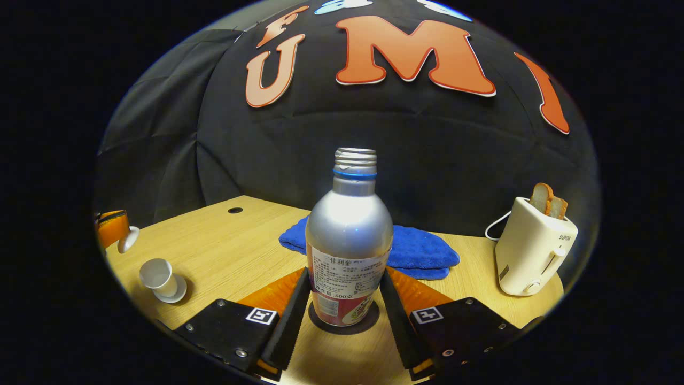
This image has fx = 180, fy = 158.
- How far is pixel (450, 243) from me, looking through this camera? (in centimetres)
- It's 34.7 cm away.
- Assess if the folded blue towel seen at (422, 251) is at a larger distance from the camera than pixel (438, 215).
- Nope.
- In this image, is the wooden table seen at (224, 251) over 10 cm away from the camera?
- Yep.
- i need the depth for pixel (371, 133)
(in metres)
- That's 0.350 m.
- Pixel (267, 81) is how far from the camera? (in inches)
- 15.2 in from the camera.
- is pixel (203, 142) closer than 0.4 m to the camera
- Nope.
